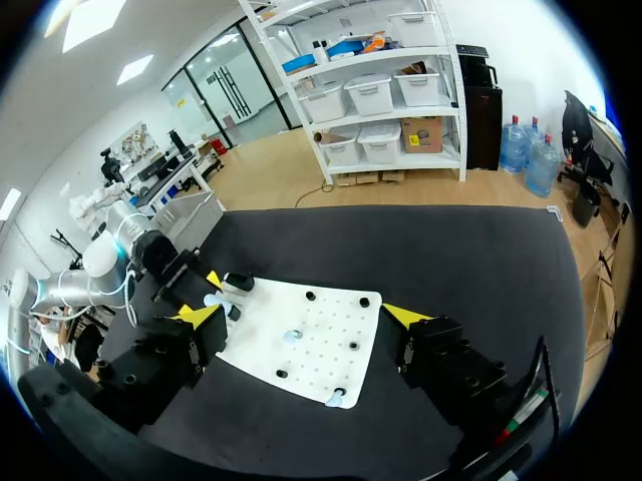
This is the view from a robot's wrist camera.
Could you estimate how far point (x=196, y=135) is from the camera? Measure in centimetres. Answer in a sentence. The camera sees point (x=196, y=135) at a depth of 408.7 centimetres.
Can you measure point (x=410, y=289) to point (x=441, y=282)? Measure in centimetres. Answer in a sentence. Going straight from point (x=410, y=289) to point (x=441, y=282) covers 4.6 centimetres.
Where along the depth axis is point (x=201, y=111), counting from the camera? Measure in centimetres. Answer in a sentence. Point (x=201, y=111) sits 355.5 centimetres from the camera.
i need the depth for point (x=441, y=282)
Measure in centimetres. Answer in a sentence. The estimated depth of point (x=441, y=282) from the camera is 24.2 centimetres.
